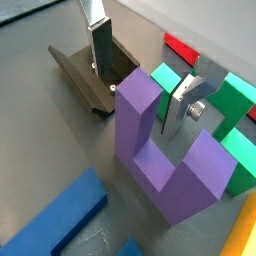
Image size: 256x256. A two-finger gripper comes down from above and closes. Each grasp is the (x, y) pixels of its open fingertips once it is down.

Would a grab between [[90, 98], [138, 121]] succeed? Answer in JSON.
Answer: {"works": false, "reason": "finger_hits_object"}

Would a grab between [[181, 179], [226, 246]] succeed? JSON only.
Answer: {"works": false, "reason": "finger_hits_object"}

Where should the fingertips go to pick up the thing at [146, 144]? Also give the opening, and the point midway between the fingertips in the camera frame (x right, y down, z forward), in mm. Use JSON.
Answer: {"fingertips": [[106, 109], [155, 139]], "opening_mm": 55, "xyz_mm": [5, -3, 156]}

